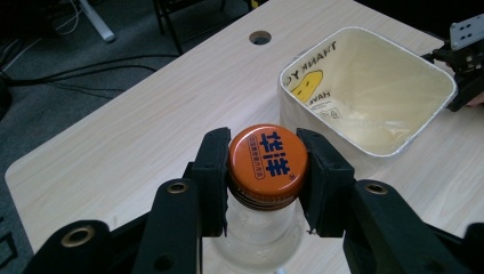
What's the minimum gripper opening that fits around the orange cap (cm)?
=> 2.6 cm
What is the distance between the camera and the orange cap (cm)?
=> 8.8 cm
